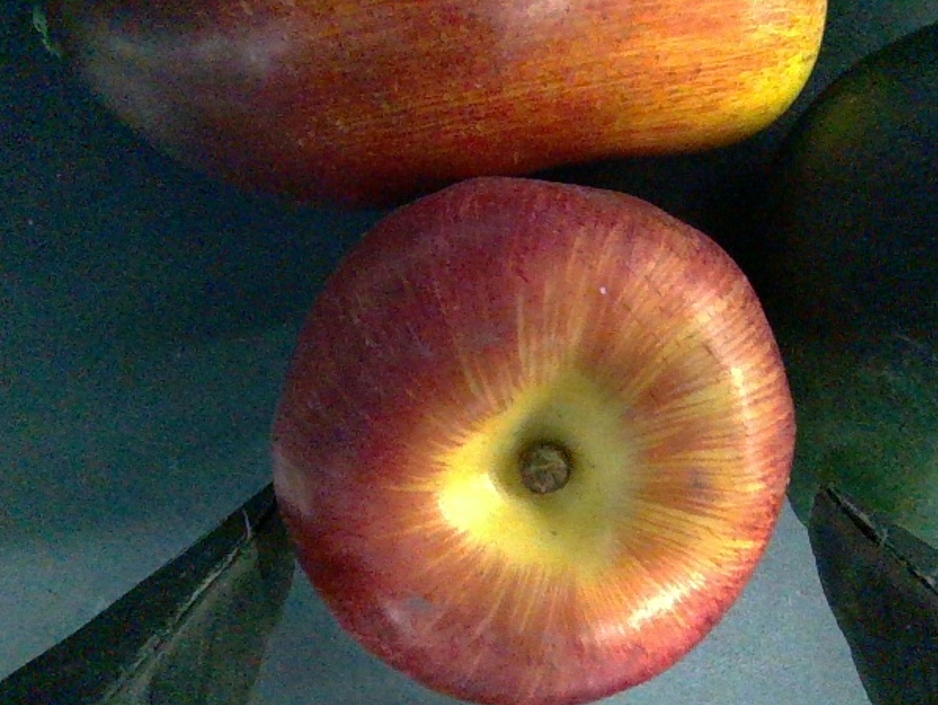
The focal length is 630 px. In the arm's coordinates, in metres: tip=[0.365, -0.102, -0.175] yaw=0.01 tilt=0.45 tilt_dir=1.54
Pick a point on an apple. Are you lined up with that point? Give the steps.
Apple: at (534, 446)
Where the gripper would land: (551, 505)
Gap right in the picture ≈ -0.005 m
Gap up in the picture ≈ 0.014 m
Picture right, in the arm's axes = (cos(yaw), sin(yaw)) = (cos(0.01), sin(0.01)) = (1.000, 0.010)
Picture up, in the arm's axes = (-sin(yaw), cos(yaw)) = (-0.010, 1.000)
Move = gap right × picture right + gap up × picture up = -0.005 × (1.000, 0.010) + 0.014 × (-0.010, 1.000) = (-0.005, 0.014) m
New position = tip + move = (0.365, -0.102) + (-0.005, 0.014) = (0.360, -0.088) m
Length of the move = √((-0.005)² + 0.014²) = 0.015 m
Lined up (within 0.02 m)? 0.015 < 0.02, so yes
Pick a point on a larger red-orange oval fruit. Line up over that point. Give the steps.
Larger red-orange oval fruit: at (439, 74)
Where the gripper would land: (551, 505)
Gap right in the picture ≈ -0.017 m
Gap up in the picture ≈ 0.060 m
Picture right, in the arm's axes = (cos(yaw), sin(yaw)) = (cos(0.01), sin(0.01)) = (1.000, 0.010)
Picture up, in the arm's axes = (-sin(yaw), cos(yaw)) = (-0.010, 1.000)
Move = gap right × picture right + gap up × picture up = -0.017 × (1.000, 0.010) + 0.060 × (-0.010, 1.000) = (-0.018, 0.060) m
New position = tip + move = (0.365, -0.102) + (-0.018, 0.060) = (0.347, -0.042) m
Length of the move = √((-0.018)² + 0.060²) = 0.063 m
Lined up before the move (within 0.02 m)? 0.063 ≥ 0.02, so no
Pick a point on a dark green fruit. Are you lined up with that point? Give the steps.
Dark green fruit: at (904, 281)
Where the gripper would land: (551, 505)
Gap right in the picture ≈ 0.046 m
Gap up in the picture ≈ 0.036 m
Picture right, in the arm's axes = (cos(yaw), sin(yaw)) = (cos(0.01), sin(0.01)) = (1.000, 0.010)
Picture up, in the arm's axes = (-sin(yaw), cos(yaw)) = (-0.010, 1.000)
Move = gap right × picture right + gap up × picture up = 0.046 × (1.000, 0.010) + 0.036 × (-0.010, 1.000) = (0.046, 0.036) m
New position = tip + move = (0.365, -0.102) + (0.046, 0.036) = (0.411, -0.066) m
Length of the move = √(0.046² + 0.036²) = 0.058 m
Lined up (within 0.02 m)? 0.058 ≥ 0.02, so no
